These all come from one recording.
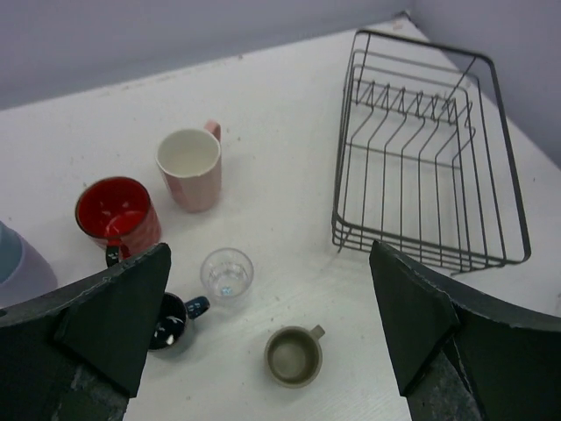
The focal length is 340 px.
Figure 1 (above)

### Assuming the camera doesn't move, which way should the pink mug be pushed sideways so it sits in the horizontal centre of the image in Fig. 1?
Right.

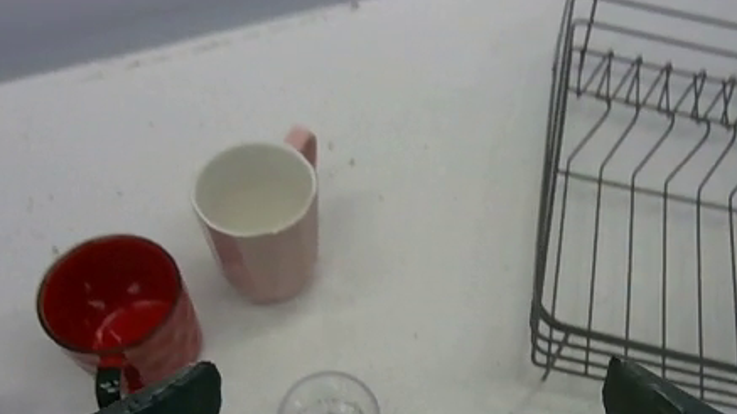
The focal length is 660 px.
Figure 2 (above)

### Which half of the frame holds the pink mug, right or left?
Left.

